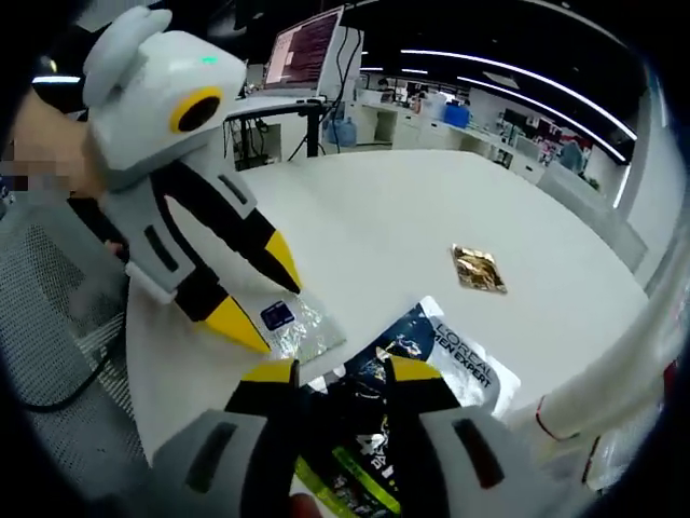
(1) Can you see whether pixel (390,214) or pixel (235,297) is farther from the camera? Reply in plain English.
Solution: As for pixel (390,214) and pixel (235,297), the farther away is pixel (390,214).
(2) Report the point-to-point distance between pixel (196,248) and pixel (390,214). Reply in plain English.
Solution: Pixel (196,248) and pixel (390,214) sit about 246 millimetres from each other.
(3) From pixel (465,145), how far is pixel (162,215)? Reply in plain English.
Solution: As the crow flies, pixel (465,145) to pixel (162,215) is 3038 millimetres.
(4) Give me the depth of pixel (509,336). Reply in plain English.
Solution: The estimated depth of pixel (509,336) from the camera is 157 millimetres.
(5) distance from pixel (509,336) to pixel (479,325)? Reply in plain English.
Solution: In the real scene, pixel (509,336) and pixel (479,325) are separated by 36 millimetres, point to point.
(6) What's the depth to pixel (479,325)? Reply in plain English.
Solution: From the lens, pixel (479,325) is about 168 millimetres away.
